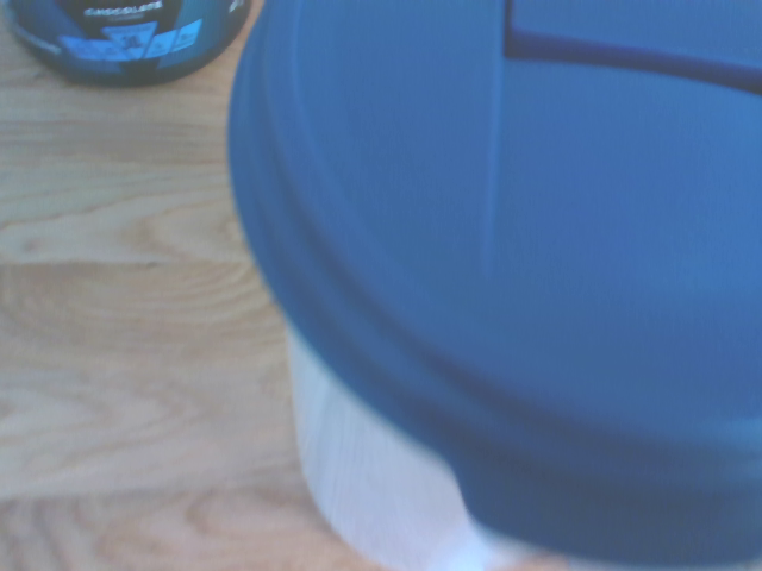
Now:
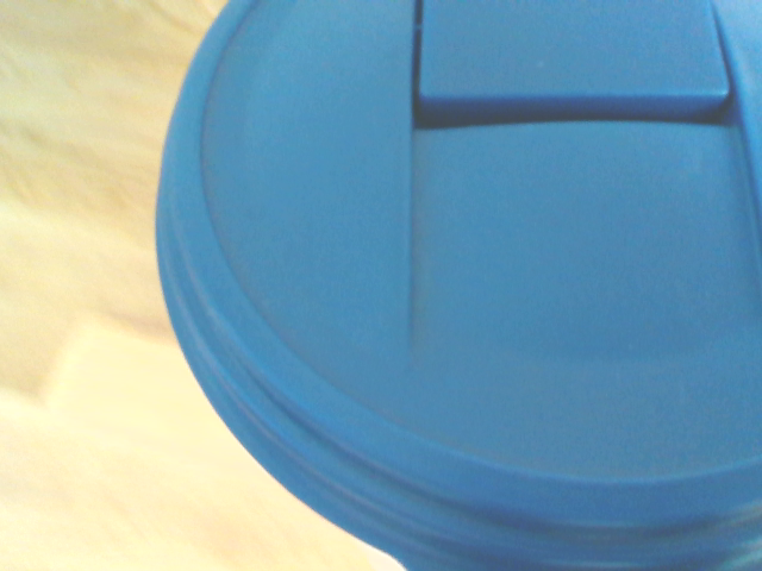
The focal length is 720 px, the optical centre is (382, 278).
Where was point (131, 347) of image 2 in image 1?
out of view
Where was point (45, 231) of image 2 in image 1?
out of view
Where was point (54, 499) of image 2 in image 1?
out of view
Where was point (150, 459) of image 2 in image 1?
out of view
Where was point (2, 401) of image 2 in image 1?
out of view
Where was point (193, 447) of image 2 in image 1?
out of view
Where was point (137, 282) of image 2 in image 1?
out of view
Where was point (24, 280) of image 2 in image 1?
out of view
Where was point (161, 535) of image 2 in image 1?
out of view
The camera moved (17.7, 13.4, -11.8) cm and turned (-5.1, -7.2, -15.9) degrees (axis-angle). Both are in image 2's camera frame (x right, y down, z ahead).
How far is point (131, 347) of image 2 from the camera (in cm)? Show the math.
In image 1: out of view, so can't triangulate
Depth by eye ≈ 37.8 cm
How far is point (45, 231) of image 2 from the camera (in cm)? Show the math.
In image 1: out of view, so can't triangulate
Depth by eye ≈ 39.7 cm
